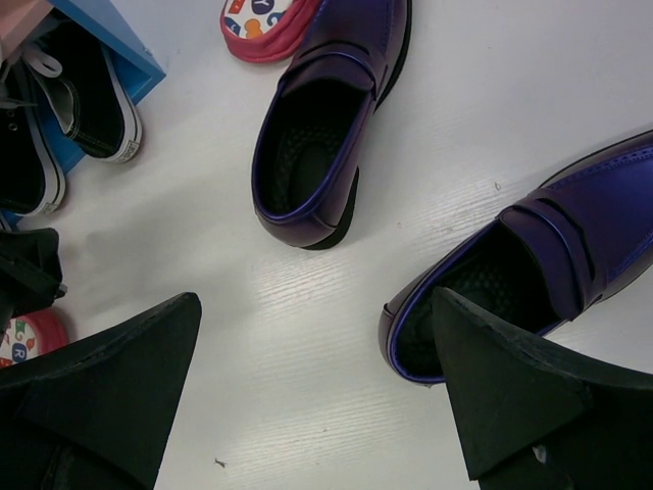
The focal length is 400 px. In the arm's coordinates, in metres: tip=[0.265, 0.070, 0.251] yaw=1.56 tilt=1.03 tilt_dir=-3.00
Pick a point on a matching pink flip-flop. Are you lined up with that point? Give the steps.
Matching pink flip-flop: at (263, 31)
Going straight down, the gripper lands at: (388, 302)
Offset right in the picture: about -0.102 m
Offset up in the picture: about 0.255 m
Picture right, in the arm's axes = (cos(yaw), sin(yaw)) = (cos(1.56), sin(1.56)) = (0.011, 1.000)
Picture up, in the arm's axes = (-sin(yaw), cos(yaw)) = (-1.000, 0.011)
Move = offset right * picture right + offset up * picture up = -0.102 * (0.011, 1.000) + 0.255 * (-1.000, 0.011) = (-0.256, -0.099) m
Target = tip + move = (0.265, 0.070) + (-0.256, -0.099) = (0.009, -0.029) m
Distance to move = sqrt((-0.256)^2 + (-0.099)^2) = 0.274 m
Lined up (within 0.02 m)? 0.274 >= 0.02, so no
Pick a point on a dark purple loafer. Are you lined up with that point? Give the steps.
Dark purple loafer: at (343, 71)
Going straight down, the gripper lands at: (388, 302)
Offset right in the picture: about -0.014 m
Offset up in the picture: about 0.166 m
Picture right, in the arm's axes = (cos(yaw), sin(yaw)) = (cos(1.56), sin(1.56)) = (0.011, 1.000)
Picture up, in the arm's axes = (-sin(yaw), cos(yaw)) = (-1.000, 0.011)
Move = offset right * picture right + offset up * picture up = -0.014 * (0.011, 1.000) + 0.166 * (-1.000, 0.011) = (-0.166, -0.012) m
Target = tip + move = (0.265, 0.070) + (-0.166, -0.012) = (0.099, 0.058) m
Distance to move = sqrt((-0.166)^2 + (-0.012)^2) = 0.166 m
Lined up (within 0.02 m)? 0.166 >= 0.02, so no
